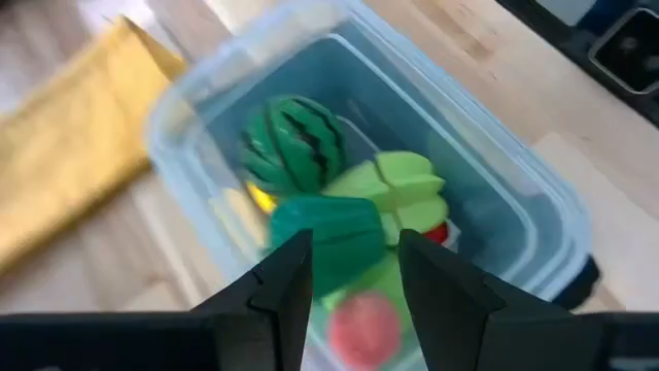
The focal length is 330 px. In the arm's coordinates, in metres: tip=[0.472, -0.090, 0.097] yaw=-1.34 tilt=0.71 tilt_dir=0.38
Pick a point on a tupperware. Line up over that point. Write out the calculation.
Tupperware: pixel (321, 52)
Spot straight below the gripper: (367, 262)
Error right in the image ≈ -0.020 m
Error up in the image ≈ 0.120 m
Image right, in the arm's axes = (cos(yaw), sin(yaw)) = (cos(-1.34), sin(-1.34)) = (0.229, -0.973)
Image up, in the arm's axes = (-sin(yaw), cos(yaw)) = (0.973, 0.229)
Move = error right × image right + error up × image up = -0.020 × (0.229, -0.973) + 0.120 × (0.973, 0.229) = (0.112, 0.047) m
Goal = tip + move = (0.472, -0.090) + (0.112, 0.047) = (0.584, -0.043) m
Distance to move = √(0.112² + 0.047²) = 0.121 m
Lined up before moving (within 0.02 m)? 0.121 ≥ 0.02, so no
